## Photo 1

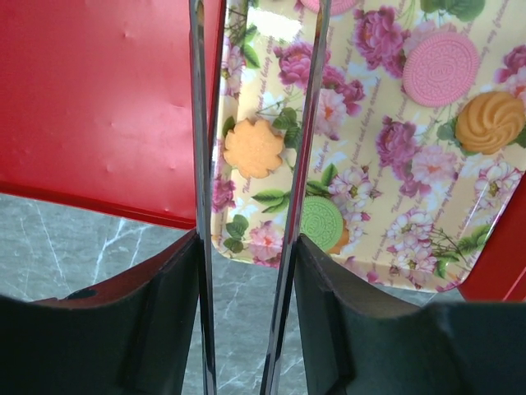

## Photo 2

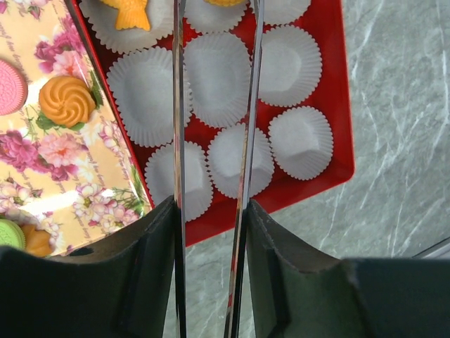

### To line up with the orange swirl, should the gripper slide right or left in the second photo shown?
left

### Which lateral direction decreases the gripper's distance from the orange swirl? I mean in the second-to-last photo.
right

